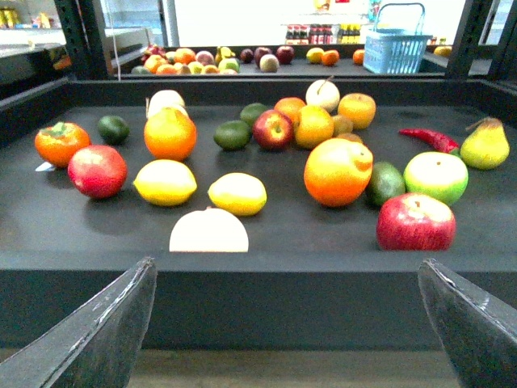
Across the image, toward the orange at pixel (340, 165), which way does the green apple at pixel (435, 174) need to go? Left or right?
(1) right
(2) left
(2) left

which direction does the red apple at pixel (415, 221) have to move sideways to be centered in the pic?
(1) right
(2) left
(2) left

